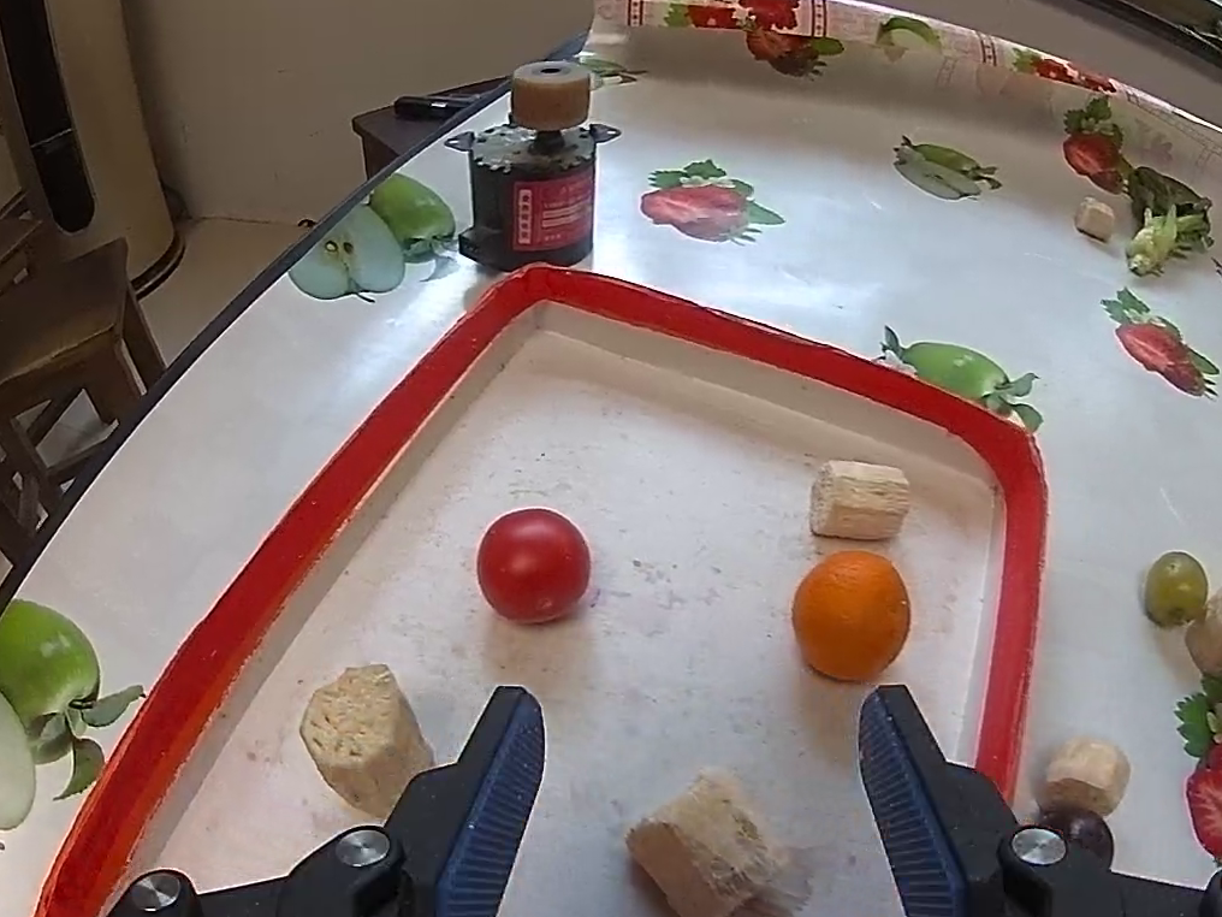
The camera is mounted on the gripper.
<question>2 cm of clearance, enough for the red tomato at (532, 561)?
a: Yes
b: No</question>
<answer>b</answer>
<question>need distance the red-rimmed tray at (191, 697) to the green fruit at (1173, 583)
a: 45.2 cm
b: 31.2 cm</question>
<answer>b</answer>
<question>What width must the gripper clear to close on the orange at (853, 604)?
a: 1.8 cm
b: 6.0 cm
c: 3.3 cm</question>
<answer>c</answer>
